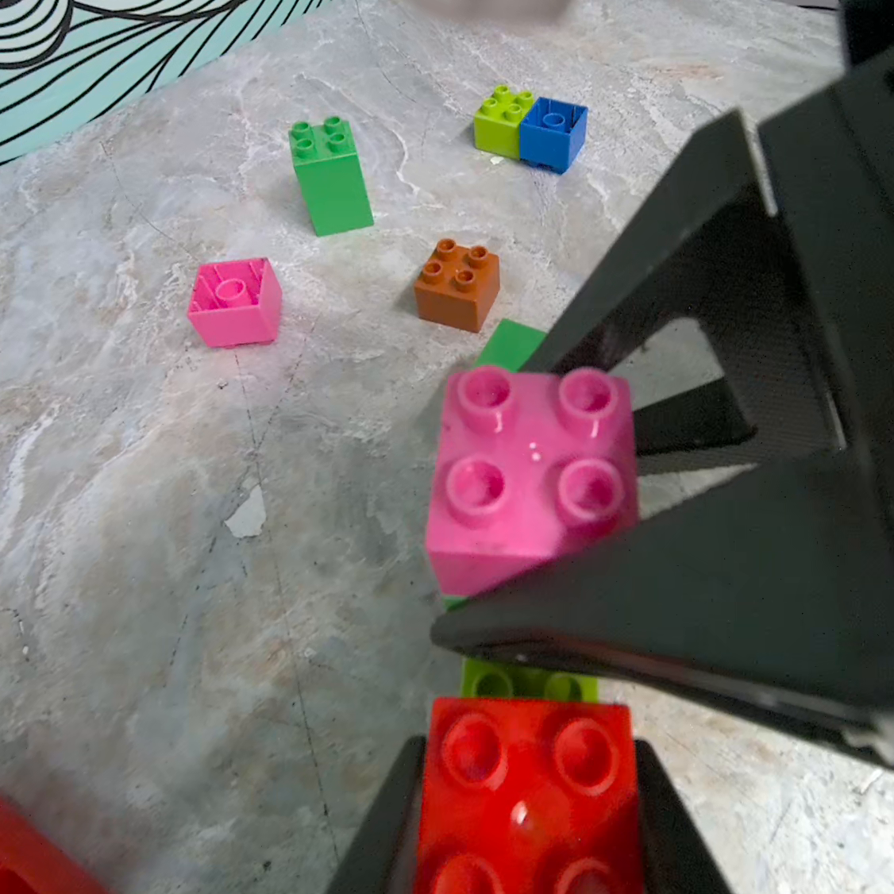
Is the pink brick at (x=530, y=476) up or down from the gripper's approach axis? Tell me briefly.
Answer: You'd move up.
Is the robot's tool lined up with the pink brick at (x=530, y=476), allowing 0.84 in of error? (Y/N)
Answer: N
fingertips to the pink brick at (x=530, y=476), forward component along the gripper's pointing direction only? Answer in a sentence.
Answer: The axial distance from the jaws to the pink brick at (x=530, y=476) is 0.8 cm.
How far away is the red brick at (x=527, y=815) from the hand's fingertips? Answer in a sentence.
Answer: The distance from the fingertips to the red brick at (x=527, y=815) is 2.2 cm.
